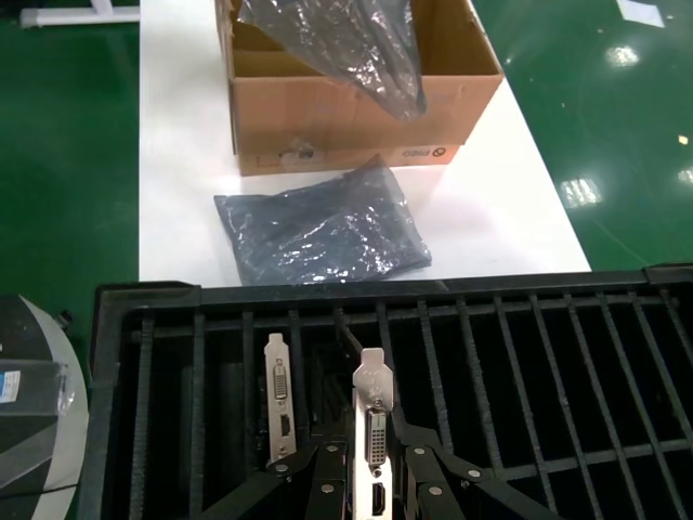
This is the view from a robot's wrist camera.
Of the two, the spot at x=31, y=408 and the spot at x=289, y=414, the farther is the spot at x=31, y=408.
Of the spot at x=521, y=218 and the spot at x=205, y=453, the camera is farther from the spot at x=521, y=218.
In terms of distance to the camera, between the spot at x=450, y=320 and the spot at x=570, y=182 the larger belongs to the spot at x=570, y=182.
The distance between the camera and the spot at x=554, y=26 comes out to 206 centimetres.
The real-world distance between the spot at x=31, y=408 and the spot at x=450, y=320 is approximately 81 centimetres.
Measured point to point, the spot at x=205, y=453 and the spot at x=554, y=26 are 245 centimetres apart.
